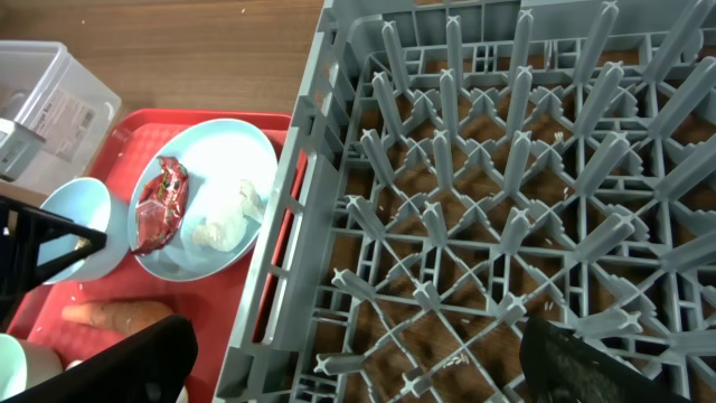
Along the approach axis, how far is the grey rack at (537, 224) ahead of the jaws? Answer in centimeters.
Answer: 17.0 centimeters.
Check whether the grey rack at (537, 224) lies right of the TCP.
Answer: Yep.
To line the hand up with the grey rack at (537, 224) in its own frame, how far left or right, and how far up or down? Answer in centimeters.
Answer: Right: 13.7 centimeters, then down: 5.8 centimeters.
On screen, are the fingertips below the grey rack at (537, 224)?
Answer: Yep.
